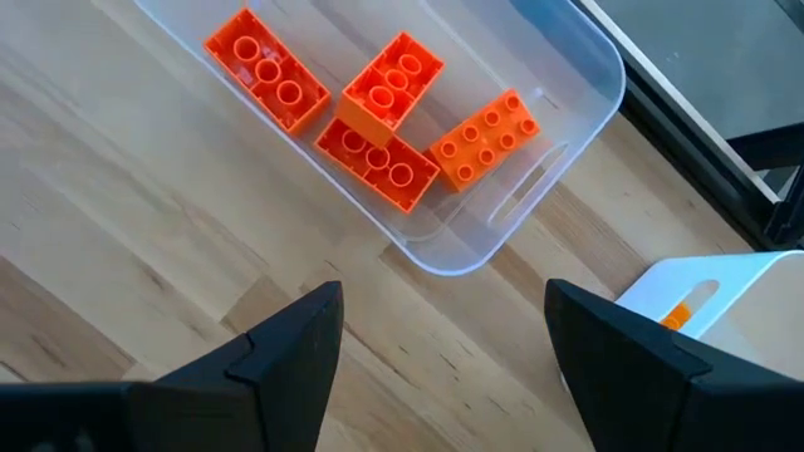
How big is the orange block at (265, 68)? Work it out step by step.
Physical span ≈ 6.8 cm
Edges: (224, 25), (313, 119)
Apparent span = √((313 − 224)² + (119 − 25)²) = 129 px
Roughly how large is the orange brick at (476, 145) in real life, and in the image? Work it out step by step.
Physical span ≈ 6.5 cm
Edges: (442, 170), (526, 111)
Apparent span = √((526 − 442)² + (170 − 111)²) = 103 px
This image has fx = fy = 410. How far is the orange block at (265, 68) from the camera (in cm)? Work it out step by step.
Distance = focal length × physical span / apparent span = 410 × 6.8 / 129 = 21.6 cm
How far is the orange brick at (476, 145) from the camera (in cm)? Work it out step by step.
Distance = focal length × physical span / apparent span = 410 × 6.5 / 103 = 25.9 cm
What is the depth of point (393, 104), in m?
0.226
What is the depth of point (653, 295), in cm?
25.2
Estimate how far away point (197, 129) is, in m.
0.243
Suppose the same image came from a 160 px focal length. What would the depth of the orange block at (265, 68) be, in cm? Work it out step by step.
Distance = focal length × physical span / apparent span = 160 × 6.8 / 129 = 8.4 cm
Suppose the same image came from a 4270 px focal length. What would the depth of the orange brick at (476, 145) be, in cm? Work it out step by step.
Distance = focal length × physical span / apparent span = 4270 × 6.5 / 103 = 269.5 cm
